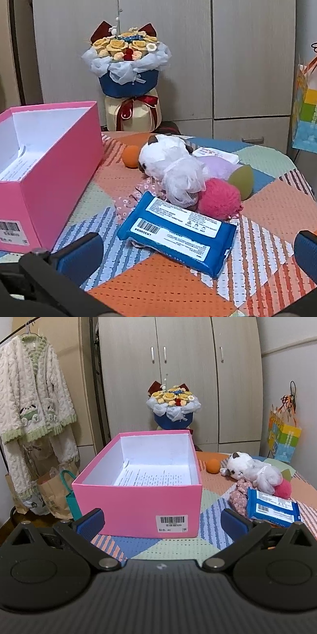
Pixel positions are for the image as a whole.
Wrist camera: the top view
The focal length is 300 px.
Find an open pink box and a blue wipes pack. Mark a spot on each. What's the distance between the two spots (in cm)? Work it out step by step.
Open pink box: at (5, 201), depth ≈ 28.1 cm
Blue wipes pack: at (176, 233), depth ≈ 33.6 cm
Offset across the image ≈ 19.2 cm
Depth offset = 33.6 − 28.1 = 5.5 cm
Total distance = √(offset across the image² + depth offset²) = √(19.2² + 5.5²) = 20.0 cm
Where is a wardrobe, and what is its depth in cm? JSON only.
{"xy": [162, 4], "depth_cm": 99.1}
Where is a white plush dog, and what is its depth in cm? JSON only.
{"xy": [174, 167], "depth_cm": 38.6}
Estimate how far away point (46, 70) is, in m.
1.042
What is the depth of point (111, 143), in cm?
63.4
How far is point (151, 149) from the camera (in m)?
0.454
